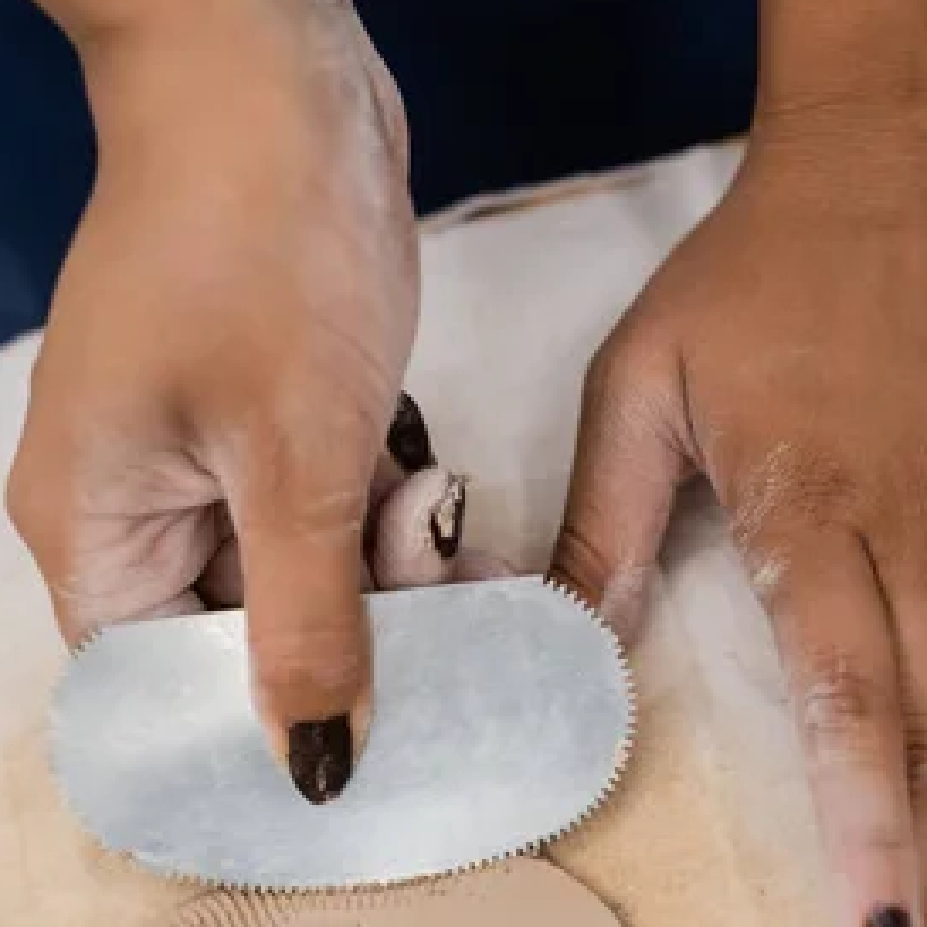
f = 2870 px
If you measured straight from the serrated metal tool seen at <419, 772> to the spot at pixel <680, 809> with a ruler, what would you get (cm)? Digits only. 4.7
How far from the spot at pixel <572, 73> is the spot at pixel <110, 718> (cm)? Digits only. 19.4
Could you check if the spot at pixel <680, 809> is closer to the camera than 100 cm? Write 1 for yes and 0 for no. 1
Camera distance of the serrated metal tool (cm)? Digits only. 48.2
